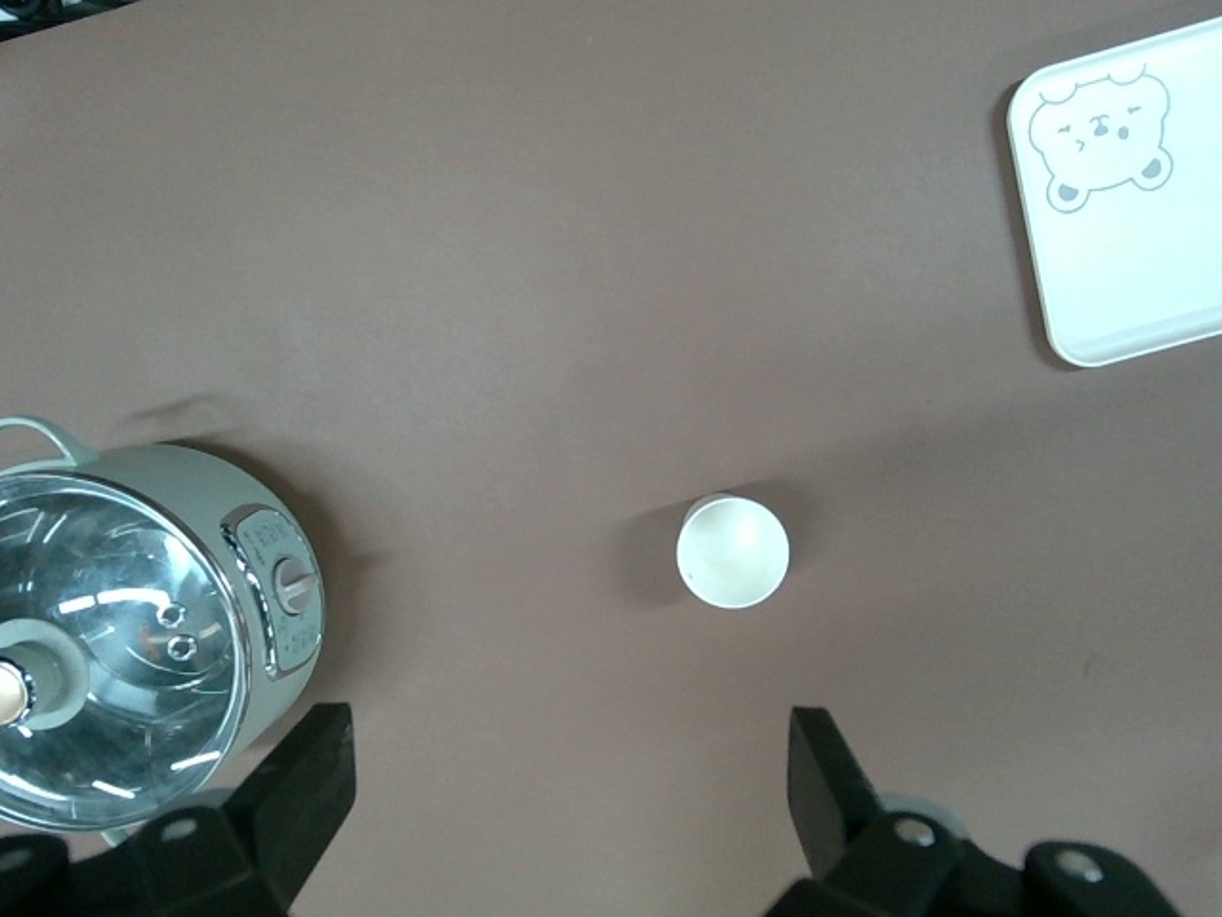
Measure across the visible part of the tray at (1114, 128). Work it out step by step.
Physical size: about 22.2 cm
Edges: (1110, 50), (1163, 349)
Size in pixels = sqrt((1163 - 1110)^2 + (349 - 50)^2) = 304 px
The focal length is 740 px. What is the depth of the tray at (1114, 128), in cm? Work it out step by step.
Distance from the camera = focal length * physical size / size in pixels = 740 * 22.2 / 304 = 54.0 cm
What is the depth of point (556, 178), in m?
0.555
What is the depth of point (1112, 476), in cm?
57.6
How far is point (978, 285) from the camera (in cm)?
56.0
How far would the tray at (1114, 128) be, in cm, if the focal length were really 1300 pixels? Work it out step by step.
Distance from the camera = focal length * physical size / size in pixels = 1300 * 22.2 / 304 = 94.9 cm
